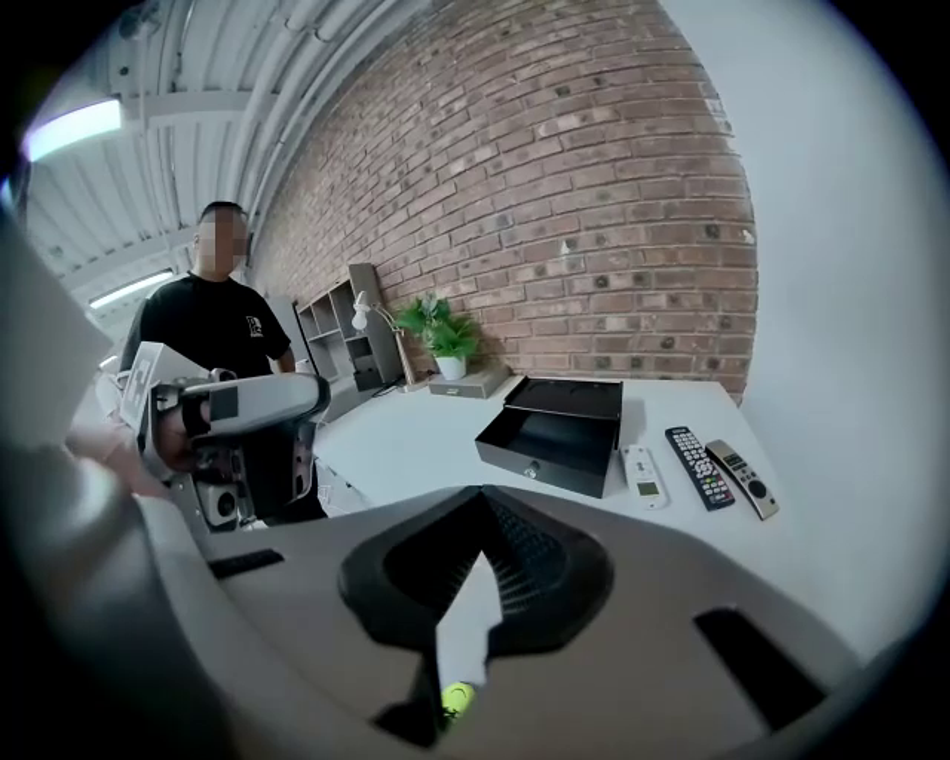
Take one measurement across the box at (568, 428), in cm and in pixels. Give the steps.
Real span ≈ 24.6 cm
Endpoints: (502, 410), (616, 442)
Span in pixels = √((616 - 502)² + (442 - 410)²) = 118 px
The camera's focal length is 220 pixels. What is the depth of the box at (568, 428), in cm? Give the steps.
Distance = focal length × real span / span in pixels = 220 × 24.6 / 118 = 45.9 cm
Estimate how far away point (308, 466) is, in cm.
15.5
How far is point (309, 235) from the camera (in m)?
1.180
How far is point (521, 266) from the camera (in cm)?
65.3
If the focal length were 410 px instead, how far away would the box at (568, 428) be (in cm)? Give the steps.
Distance = focal length × real span / span in pixels = 410 × 24.6 / 118 = 85.5 cm
